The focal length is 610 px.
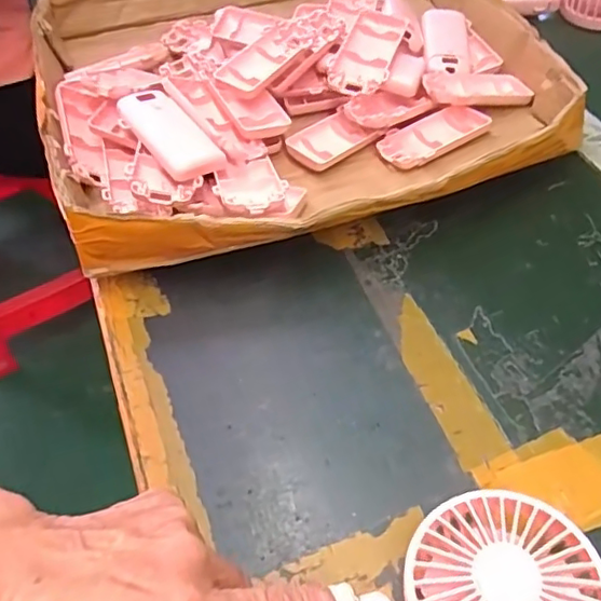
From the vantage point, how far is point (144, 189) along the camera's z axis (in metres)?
0.43

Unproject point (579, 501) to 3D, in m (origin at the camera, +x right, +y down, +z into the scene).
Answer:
(0.154, 0.110, 0.339)

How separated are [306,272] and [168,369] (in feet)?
0.38

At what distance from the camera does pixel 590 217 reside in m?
0.45

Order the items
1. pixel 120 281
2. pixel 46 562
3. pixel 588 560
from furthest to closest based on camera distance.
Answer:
1. pixel 120 281
2. pixel 588 560
3. pixel 46 562

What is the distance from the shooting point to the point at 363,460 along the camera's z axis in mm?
364

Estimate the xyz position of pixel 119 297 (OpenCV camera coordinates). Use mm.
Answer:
(-125, -4, 442)

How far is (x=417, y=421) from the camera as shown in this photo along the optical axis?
1.232 ft

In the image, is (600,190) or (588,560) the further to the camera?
(600,190)

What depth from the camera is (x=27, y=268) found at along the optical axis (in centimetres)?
137.1

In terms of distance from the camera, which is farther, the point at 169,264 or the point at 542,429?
the point at 169,264

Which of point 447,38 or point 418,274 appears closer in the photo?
point 418,274

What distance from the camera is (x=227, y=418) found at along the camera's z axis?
0.39 meters

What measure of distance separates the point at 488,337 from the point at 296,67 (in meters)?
0.28

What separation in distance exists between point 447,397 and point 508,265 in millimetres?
118

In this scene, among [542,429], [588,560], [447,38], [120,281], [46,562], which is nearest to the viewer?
[46,562]

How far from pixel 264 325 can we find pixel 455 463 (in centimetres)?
15.3

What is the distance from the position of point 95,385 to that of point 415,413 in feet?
2.99

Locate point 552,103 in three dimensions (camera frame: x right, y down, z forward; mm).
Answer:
(206, -161, 473)

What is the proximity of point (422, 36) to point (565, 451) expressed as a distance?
38.4 centimetres

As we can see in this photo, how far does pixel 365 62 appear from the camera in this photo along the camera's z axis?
0.50 m

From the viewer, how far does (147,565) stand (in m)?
0.25

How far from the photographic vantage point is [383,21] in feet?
1.66
